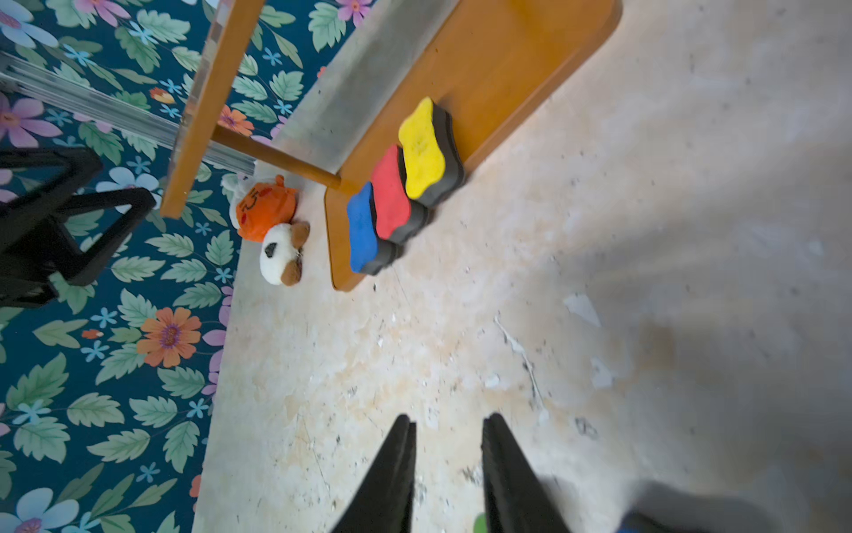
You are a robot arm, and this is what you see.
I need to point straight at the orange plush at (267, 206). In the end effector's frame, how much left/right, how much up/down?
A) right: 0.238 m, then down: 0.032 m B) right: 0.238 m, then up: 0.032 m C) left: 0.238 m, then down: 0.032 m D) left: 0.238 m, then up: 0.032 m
C
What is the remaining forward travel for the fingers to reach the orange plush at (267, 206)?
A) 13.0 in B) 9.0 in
A
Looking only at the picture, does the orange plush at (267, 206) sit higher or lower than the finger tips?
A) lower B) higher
B
